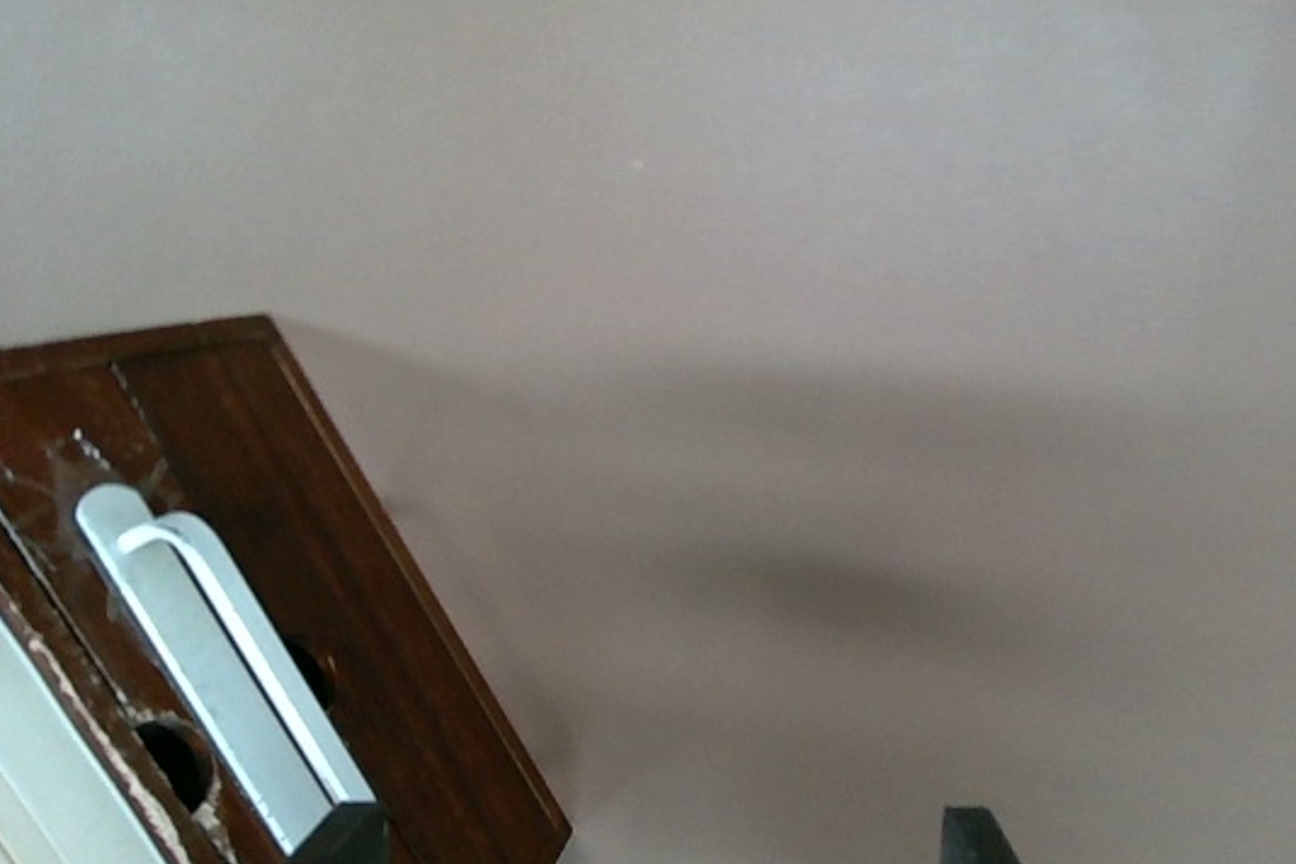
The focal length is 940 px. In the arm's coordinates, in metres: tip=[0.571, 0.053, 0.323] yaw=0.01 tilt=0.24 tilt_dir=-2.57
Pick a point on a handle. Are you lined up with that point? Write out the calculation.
Handle: at (224, 663)
Going straight down, the gripper lands at: (829, 392)
Offset right in the picture ≈ -0.241 m
Offset up in the picture ≈ -0.092 m
Picture right, in the arm's axes = (cos(yaw), sin(yaw)) = (cos(0.01), sin(0.01)) = (1.000, 0.010)
Picture up, in the arm's axes = (-sin(yaw), cos(yaw)) = (-0.010, 1.000)
Move = offset right × picture right + offset up × picture up = -0.241 × (1.000, 0.010) + (-0.092) × (-0.010, 1.000) = (-0.240, -0.094) m
Target = tip + move = (0.571, 0.053) + (-0.240, -0.094) = (0.331, -0.041) m
Distance to move = √((-0.240)² + (-0.094)²) = 0.258 m
Lined up (within 0.02 m)? 0.258 ≥ 0.02, so no
